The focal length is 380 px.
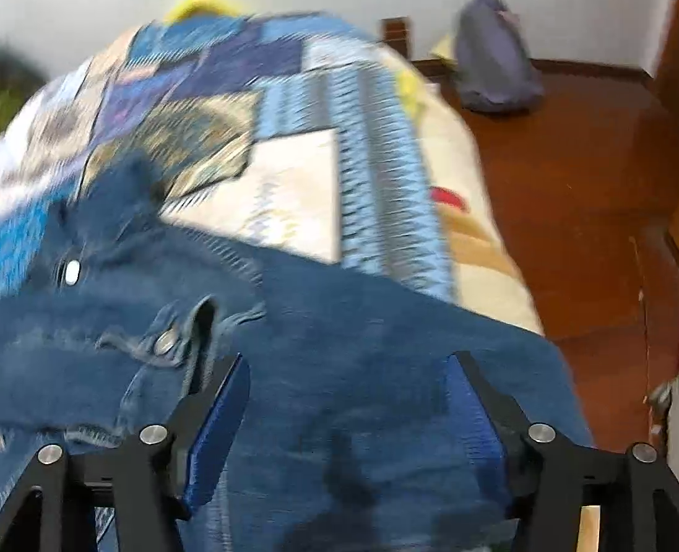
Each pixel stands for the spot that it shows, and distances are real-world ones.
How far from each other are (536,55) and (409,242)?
5.544 feet

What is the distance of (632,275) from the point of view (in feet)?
2.778

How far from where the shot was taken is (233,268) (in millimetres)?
277

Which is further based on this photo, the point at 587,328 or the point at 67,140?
the point at 587,328

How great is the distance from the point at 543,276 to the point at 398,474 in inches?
34.78

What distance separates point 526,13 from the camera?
119.0 cm

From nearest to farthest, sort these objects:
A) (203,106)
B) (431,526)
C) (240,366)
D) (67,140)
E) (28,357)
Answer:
(240,366) → (431,526) → (28,357) → (203,106) → (67,140)

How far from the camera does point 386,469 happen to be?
18.1 cm

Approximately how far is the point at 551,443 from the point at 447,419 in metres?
0.137

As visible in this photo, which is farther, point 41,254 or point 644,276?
point 644,276

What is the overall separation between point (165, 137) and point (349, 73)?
0.814 ft

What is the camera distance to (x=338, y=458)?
7.17 inches

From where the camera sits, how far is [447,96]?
134.5cm

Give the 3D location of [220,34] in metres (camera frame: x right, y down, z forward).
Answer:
(-0.242, -0.478, 0.619)

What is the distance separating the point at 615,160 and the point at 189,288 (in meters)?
1.458

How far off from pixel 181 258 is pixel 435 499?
25.3 centimetres

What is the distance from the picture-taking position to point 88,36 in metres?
1.147

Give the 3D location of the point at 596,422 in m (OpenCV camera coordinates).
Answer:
(0.589, 0.346, 0.681)

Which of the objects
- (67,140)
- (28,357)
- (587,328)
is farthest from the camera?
(587,328)

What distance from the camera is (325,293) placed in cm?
21.4

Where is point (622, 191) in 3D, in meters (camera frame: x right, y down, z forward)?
(0.964, -0.275, 1.004)

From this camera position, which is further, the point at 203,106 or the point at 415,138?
the point at 203,106

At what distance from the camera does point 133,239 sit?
0.315m
